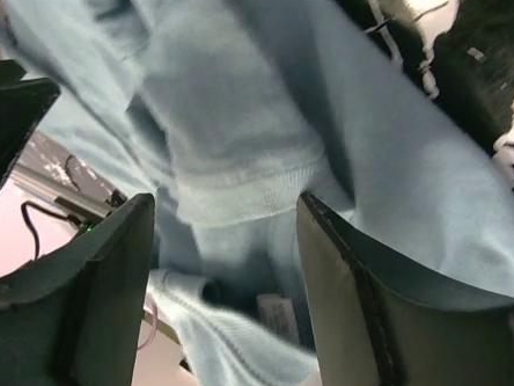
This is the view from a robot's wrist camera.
The TCP must translate sideways to align with the cloth located at x=226, y=94, by 1 mm to the right.
For the fingertips to be even with the cloth located at x=226, y=94, the arm must advance 26 mm.
